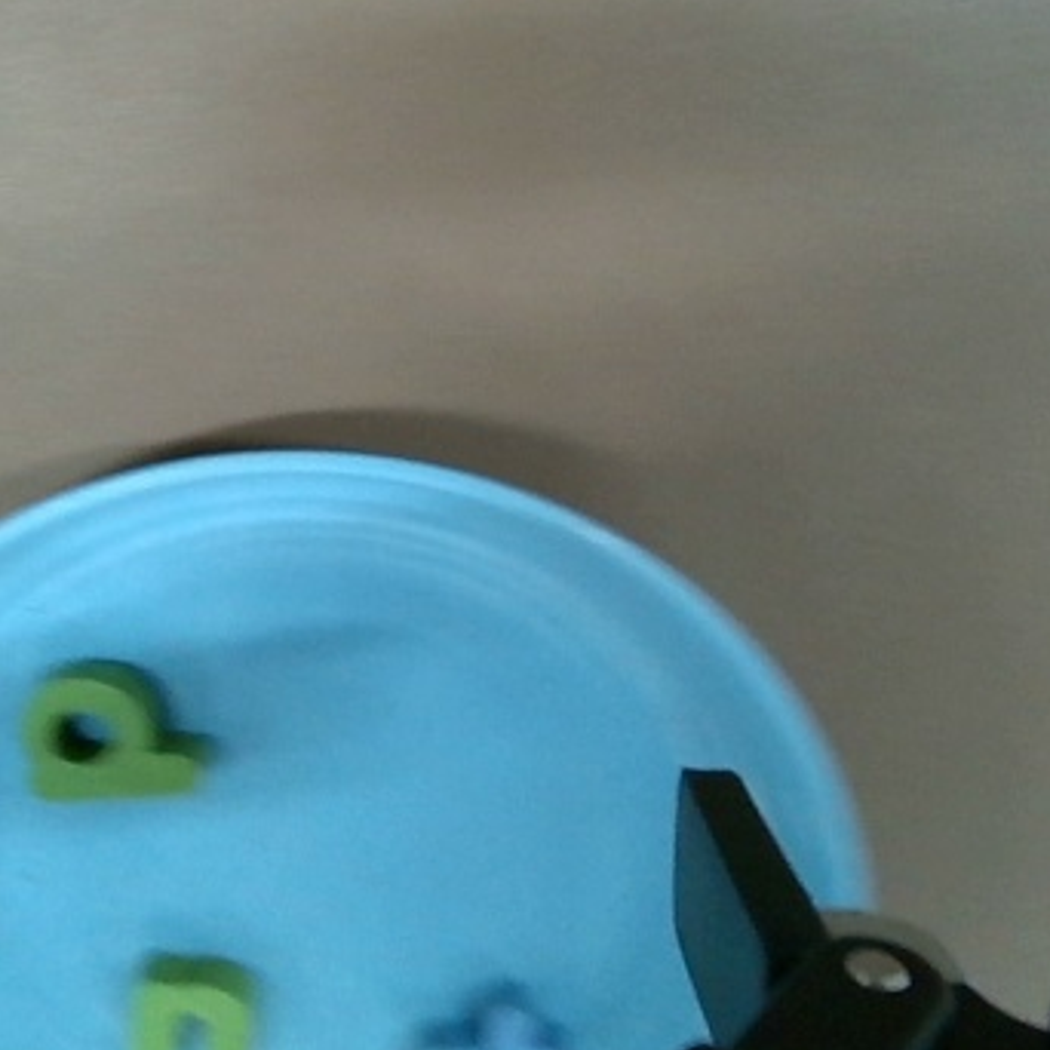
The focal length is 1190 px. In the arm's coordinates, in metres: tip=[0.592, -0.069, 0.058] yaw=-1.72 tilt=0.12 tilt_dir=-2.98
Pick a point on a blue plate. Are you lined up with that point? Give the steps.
Blue plate: at (422, 591)
Going straight down, the gripper lands at: (332, 658)
Gap right in the picture: about 0.016 m
Gap up in the picture: about 0.014 m
Picture right, in the arm's axes = (cos(yaw), sin(yaw)) = (cos(-1.72), sin(-1.72)) = (-0.149, -0.989)
Picture up, in the arm's axes = (-sin(yaw), cos(yaw)) = (0.989, -0.149)
Move = gap right * picture right + gap up * picture up = 0.016 * (-0.149, -0.989) + 0.014 * (0.989, -0.149) = (0.011, -0.018) m
New position = tip + move = (0.592, -0.069) + (0.011, -0.018) = (0.603, -0.087) m
Length of the move = sqrt(0.011^2 + (-0.018)^2) = 0.021 m
Lined up (within 0.02 m)? 0.021 >= 0.02, so no
